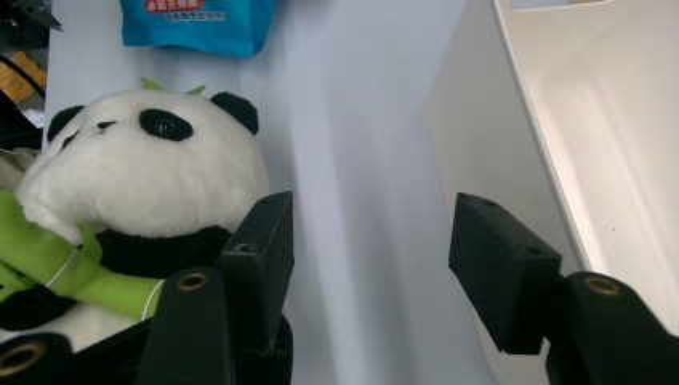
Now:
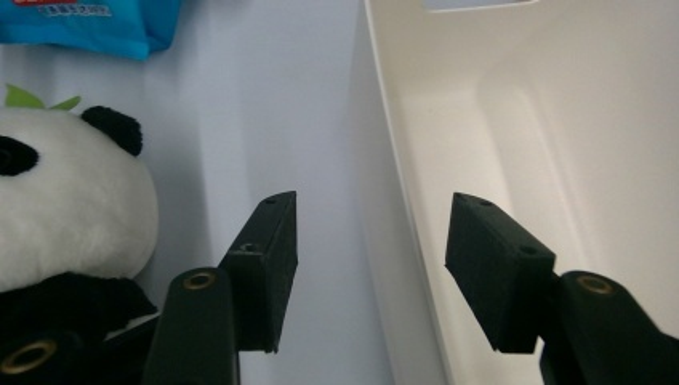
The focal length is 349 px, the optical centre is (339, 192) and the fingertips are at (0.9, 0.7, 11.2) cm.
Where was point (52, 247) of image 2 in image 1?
[207, 202]
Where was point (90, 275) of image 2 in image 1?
[229, 230]
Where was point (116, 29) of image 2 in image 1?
[226, 32]
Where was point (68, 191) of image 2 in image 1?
[217, 157]
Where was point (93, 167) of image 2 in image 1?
[231, 140]
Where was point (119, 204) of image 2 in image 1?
[250, 172]
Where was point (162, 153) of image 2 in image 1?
[262, 139]
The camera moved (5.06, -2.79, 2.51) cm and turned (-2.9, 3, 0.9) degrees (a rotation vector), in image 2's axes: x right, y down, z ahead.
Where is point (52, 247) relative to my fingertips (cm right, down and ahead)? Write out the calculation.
Match in image 1: (207, 202)
Lens distortion: small
Corrected for the turn = (207, 202) rotated by (2.9, -3, -0.9) degrees = (186, 187)
Shift in x = 186 - 52 = 134 px
Pixels from centre = 186 - 339 = -153 px
Depth = (focal length * move right - pixels from centre * move ahead) / shift = (349 * 5.06 - (-153) * 2.51) / 134 = (1765.94 - (-384.03)) / 134 = 2149.97 / 134 = 16.0 cm
Right of the camera: about -13.3 cm
Down from the camera: about 2.6 cm
Offset = (right, down, depth) - fingertips = (-13.3, 2.6, 16.0) - (0.9, 0.7, 11.2) = (-14.2, 1.9, 4.8) cm
Is that point where the fingertips would close? no
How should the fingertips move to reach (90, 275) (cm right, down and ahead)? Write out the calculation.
Match in image 1: (229, 230)
Lens distortion: small
Corrected for the turn = (229, 230) rotated by (2.9, -3, -0.9) degrees = (210, 215)
Shift in x = 210 - 90 = 120 px
Pixels from centre = 210 - 339 = -129 px
Depth = (focal length * move right - pixels from centre * move ahead) / shift = (349 * 5.06 - (-129) * 2.51) / 120 = (1765.94 - (-323.79)) / 120 = 2089.73 / 120 = 17.4 cm
Right of the camera = (x - centre x) * depth / focal length = (90 - 339) * 17.4 / 349 = -12.4 cm
Down from the camera = (y - centre y) * depth / focal length = (275 - 192) * 17.4 / 349 = 4.1 cm
Offset = (right, down, depth) - fingertips = (-12.4, 4.1, 17.4) - (0.9, 0.7, 11.2) = (-13.3, 3.4, 6.2) cm
Is that point where the fingertips would close? no
